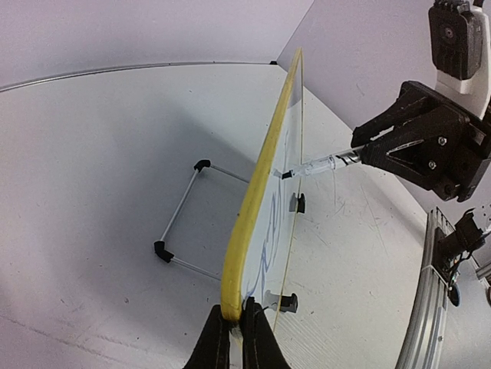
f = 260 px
(1) Based on the hand-eye camera, up or down to aim at the marker at 338,161?
Solution: up
(2) Report the distance the marker at 338,161 lies ahead of the fingertips along the gripper's heading. [cm] A rough figure will do. Leave out the unit.
Solution: 9
(3) For alignment with the marker at 338,161, what lateral step should the arm take, in cm? A rough figure will do.
Solution: right 7
